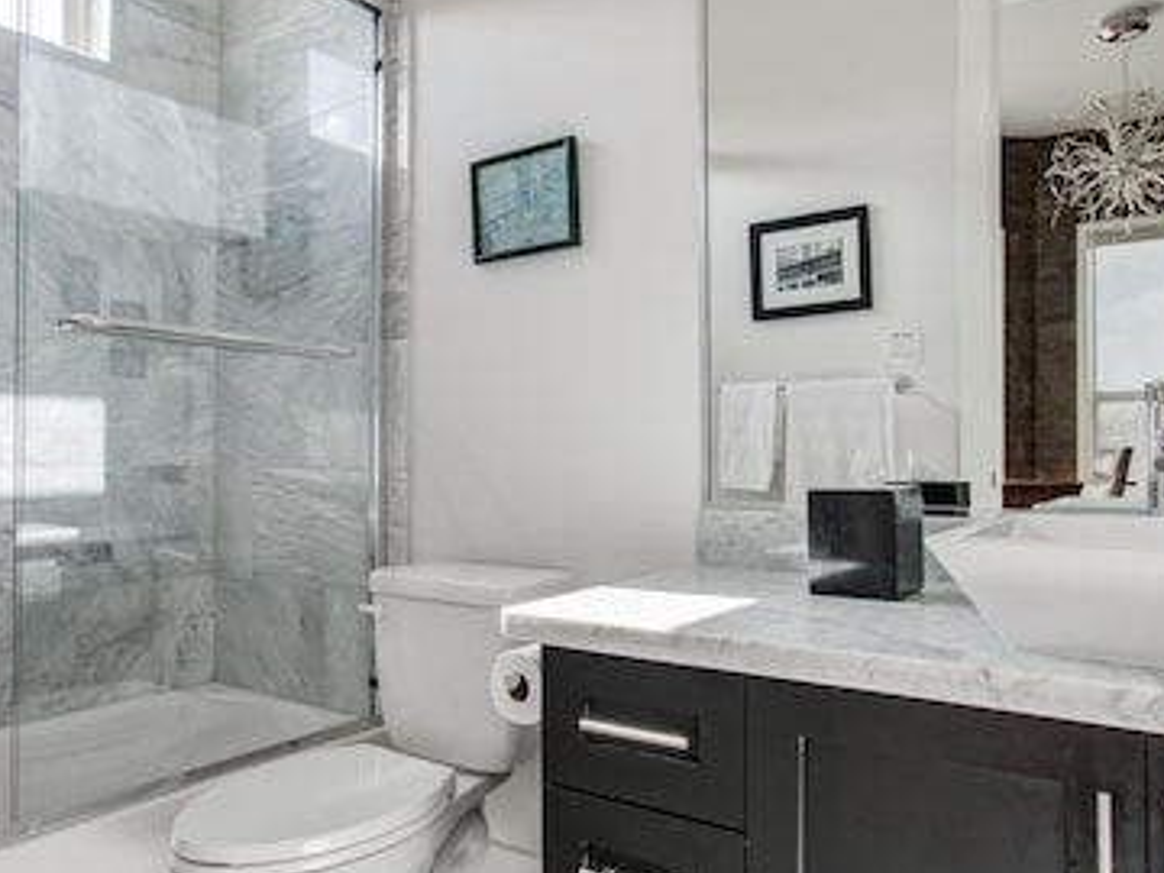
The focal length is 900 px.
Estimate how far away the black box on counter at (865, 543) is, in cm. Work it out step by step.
Opposite edges: (806, 543), (924, 543)
Physical span ≈ 18.0 cm
Span in pixels = 924 - 806 = 118 px
Depth = focal length × physical span / span in pixels = 900 × 18.0 / 118 = 137.3 cm
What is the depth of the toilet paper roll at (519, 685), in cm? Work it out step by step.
Opposite edges: (514, 646), (518, 726)
Physical span ≈ 13.3 cm
Span in pixels = √((518 - 514)² + (726 - 646)²) = 80 px
Depth = focal length × physical span / span in pixels = 900 × 13.3 / 80 = 149.6 cm
